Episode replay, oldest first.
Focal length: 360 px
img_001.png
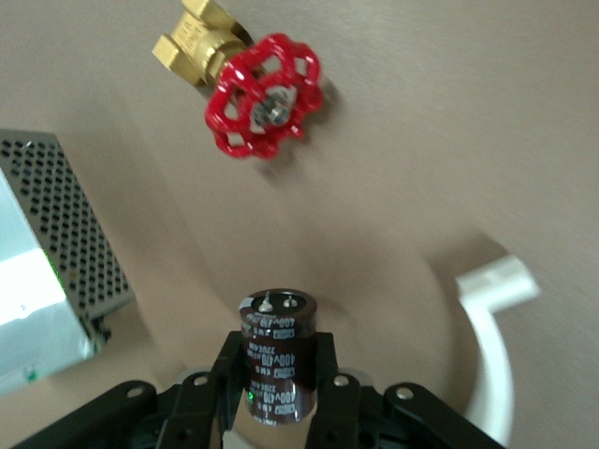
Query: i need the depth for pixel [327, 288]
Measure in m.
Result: 0.176 m.
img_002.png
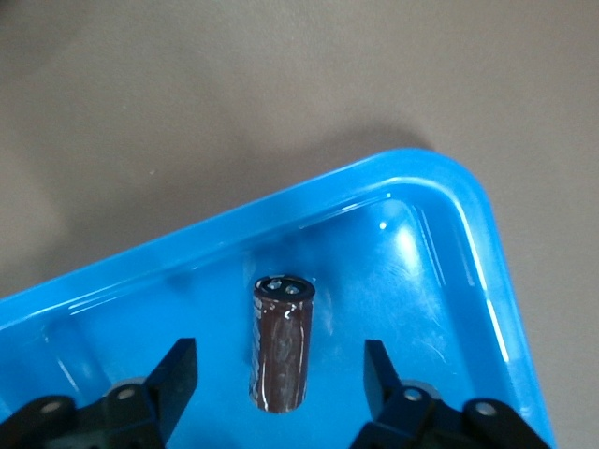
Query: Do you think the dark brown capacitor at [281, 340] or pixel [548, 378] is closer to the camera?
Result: The dark brown capacitor at [281, 340].
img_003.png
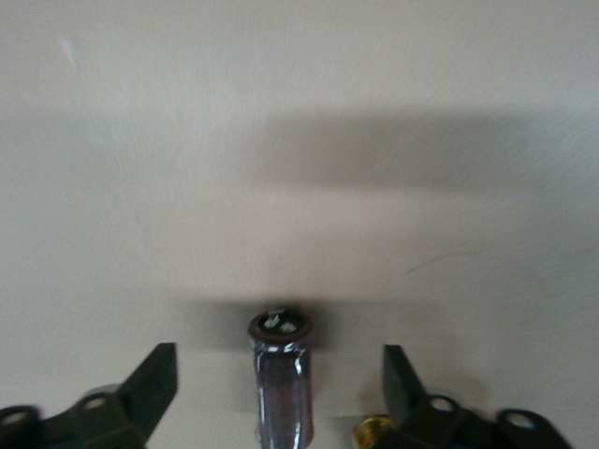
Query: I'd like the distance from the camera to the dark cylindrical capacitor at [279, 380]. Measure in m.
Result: 0.159 m.
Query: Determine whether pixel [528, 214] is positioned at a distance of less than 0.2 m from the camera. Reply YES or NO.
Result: YES.
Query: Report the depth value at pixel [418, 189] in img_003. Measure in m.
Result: 0.160 m.
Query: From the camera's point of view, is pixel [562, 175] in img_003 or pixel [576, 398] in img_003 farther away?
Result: Pixel [576, 398] in img_003.
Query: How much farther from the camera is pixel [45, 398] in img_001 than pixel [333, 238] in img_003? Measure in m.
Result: 0.077 m.
